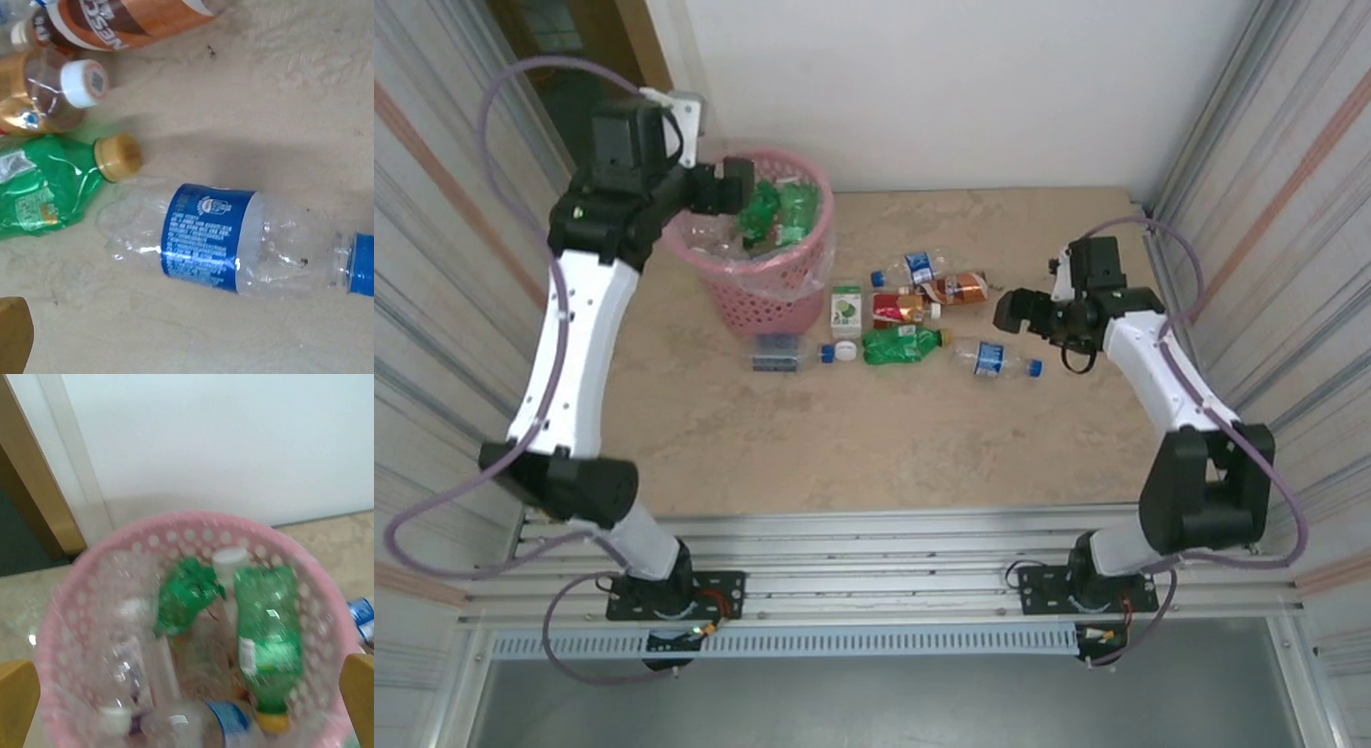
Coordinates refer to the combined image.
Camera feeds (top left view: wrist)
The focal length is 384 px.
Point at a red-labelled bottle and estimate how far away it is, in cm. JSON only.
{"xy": [2, 103], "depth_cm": 24.8}
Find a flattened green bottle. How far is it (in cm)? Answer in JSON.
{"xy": [17, 195], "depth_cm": 26.6}
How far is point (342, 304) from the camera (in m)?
0.22
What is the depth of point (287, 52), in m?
0.24
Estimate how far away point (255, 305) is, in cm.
23.9
